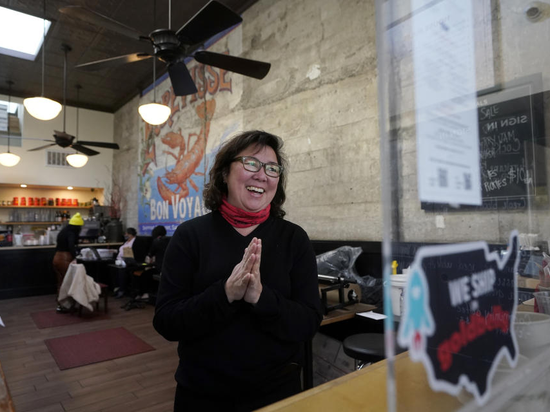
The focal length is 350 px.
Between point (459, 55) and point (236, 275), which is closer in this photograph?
point (459, 55)

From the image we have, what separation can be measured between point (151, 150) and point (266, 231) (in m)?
7.06

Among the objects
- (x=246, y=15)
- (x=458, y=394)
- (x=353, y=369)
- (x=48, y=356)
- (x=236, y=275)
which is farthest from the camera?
(x=246, y=15)

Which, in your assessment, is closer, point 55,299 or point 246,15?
point 246,15

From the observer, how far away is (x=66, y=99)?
8953mm

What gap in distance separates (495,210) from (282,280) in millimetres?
838

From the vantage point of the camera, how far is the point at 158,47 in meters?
2.96

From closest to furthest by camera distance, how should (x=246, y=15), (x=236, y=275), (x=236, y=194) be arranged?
(x=236, y=275) < (x=236, y=194) < (x=246, y=15)

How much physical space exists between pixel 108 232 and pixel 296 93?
6.33 meters

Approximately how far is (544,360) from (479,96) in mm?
501

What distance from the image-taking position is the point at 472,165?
458mm

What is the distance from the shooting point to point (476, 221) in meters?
0.50

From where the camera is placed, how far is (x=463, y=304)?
0.43 metres

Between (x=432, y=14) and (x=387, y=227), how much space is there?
0.95 ft

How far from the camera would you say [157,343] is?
3.93m

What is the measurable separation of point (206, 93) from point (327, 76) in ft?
8.95

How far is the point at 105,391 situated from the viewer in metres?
2.81

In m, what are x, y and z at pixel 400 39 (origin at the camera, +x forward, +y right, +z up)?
(0.42, 0.15, 0.20)

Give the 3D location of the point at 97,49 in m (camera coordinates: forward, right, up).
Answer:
(6.49, -3.33, 2.95)

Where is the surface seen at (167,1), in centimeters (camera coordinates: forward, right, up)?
(516, -161, 306)

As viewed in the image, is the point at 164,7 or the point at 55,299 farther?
the point at 55,299

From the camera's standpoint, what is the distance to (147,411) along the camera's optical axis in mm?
2526

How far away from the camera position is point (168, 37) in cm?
290
